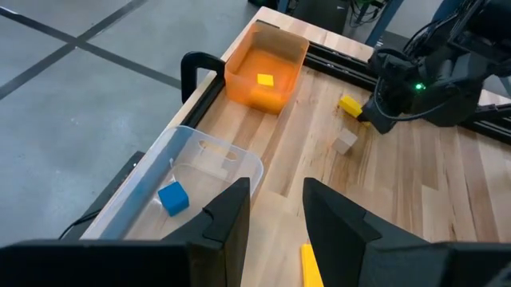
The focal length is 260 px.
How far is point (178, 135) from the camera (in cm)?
35.3
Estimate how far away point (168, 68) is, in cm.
177.4
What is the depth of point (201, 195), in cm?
37.6
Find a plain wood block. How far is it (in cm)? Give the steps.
Position in the image: (346, 141)
Opposite edges: (337, 151), (351, 131)
Span in pixels = √((351 − 337)² + (151 − 131)²) = 24 px
Real span ≈ 4.2 cm
Depth = focal length × real span / span in pixels = 260 × 4.2 / 24 = 45.5 cm
